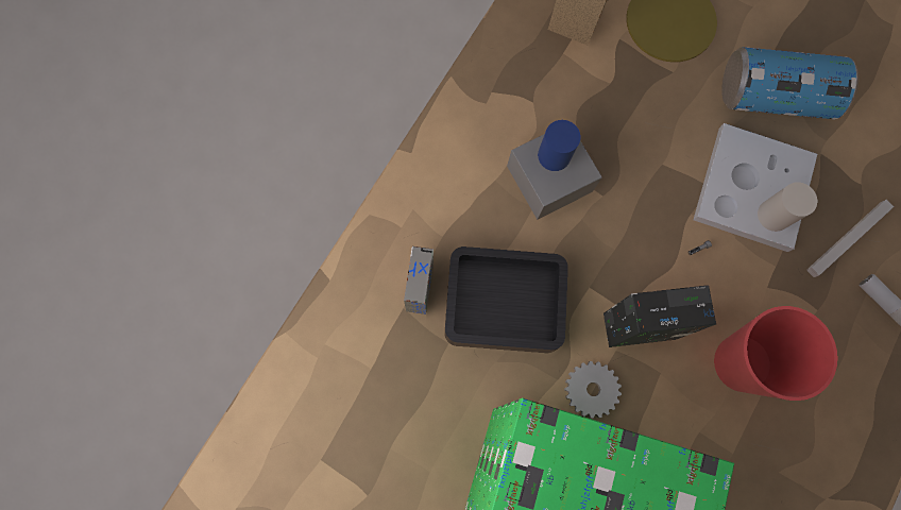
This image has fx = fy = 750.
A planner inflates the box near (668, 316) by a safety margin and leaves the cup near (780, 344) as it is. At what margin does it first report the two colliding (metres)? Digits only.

0.03

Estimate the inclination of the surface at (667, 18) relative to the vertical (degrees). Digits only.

90

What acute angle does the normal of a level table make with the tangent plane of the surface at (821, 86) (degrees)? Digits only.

62

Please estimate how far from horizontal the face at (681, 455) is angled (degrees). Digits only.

0

